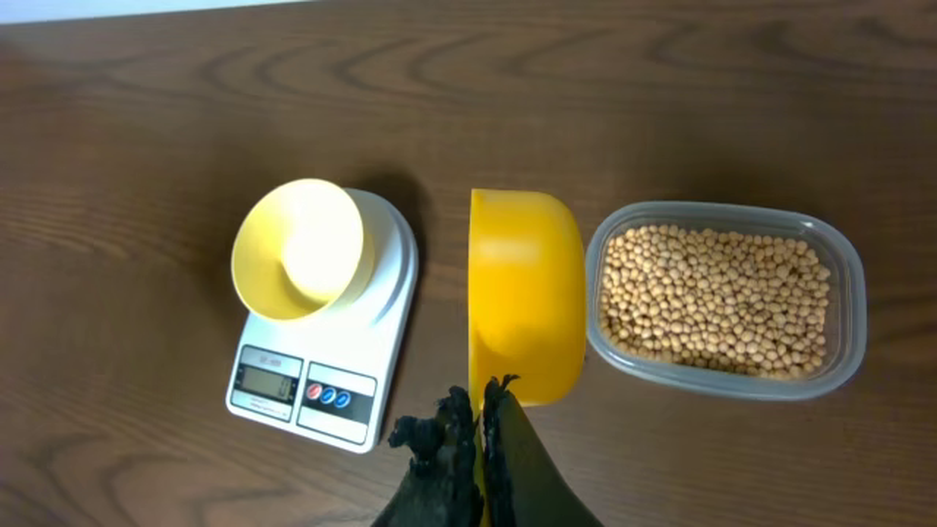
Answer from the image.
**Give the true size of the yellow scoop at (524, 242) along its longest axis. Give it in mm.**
53

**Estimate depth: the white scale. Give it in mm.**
409

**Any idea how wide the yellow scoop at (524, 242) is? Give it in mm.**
28

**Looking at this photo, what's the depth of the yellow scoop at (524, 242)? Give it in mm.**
113

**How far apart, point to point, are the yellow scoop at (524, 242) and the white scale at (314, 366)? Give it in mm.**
342

